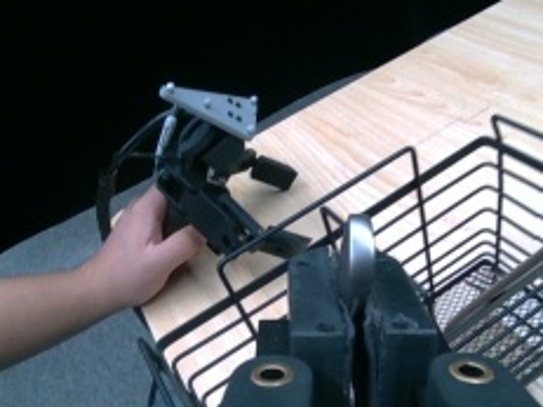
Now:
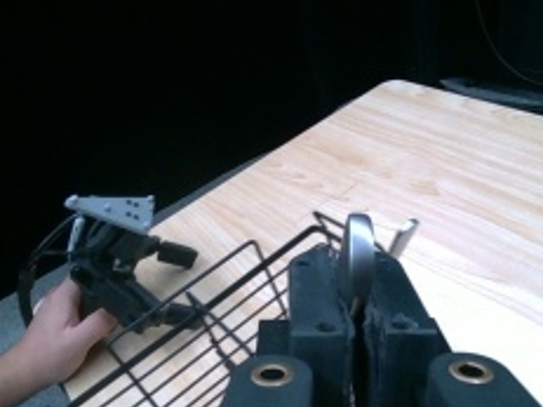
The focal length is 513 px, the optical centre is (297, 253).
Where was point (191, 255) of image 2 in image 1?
[289, 175]
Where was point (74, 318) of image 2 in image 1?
[157, 234]
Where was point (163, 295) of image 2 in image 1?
[258, 217]
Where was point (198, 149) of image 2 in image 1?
[278, 72]
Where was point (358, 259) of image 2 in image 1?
moved
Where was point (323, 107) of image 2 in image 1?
[416, 33]
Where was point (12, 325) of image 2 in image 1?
[81, 242]
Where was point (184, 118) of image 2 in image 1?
[267, 36]
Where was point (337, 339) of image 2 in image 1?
on the gripper
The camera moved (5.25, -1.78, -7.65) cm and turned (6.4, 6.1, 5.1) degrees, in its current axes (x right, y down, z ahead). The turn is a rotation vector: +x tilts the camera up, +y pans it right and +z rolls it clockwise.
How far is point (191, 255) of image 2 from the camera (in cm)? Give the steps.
In image 1: (289, 175)
Lens distortion: small
Without the rotation = (289, 175) rotated by (-6.4, -6.1, -5.1) degrees = (230, 236)
Shift in x = 230 - 191 = 39 px
Pixels from centre = 230 - 297 = -67 px
Depth = (focal length * move right - pixels from centre * move ahead) / shift = (513 * 5.25 - (-67) * (-7.65)) / 39 = (2693.25 - 512.55) / 39 = 2180.7 / 39 = 55.9 cm
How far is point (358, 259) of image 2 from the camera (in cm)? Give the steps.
In image 1: it moved, so can't triangulate
Estimated depth ≈ 8.7 cm
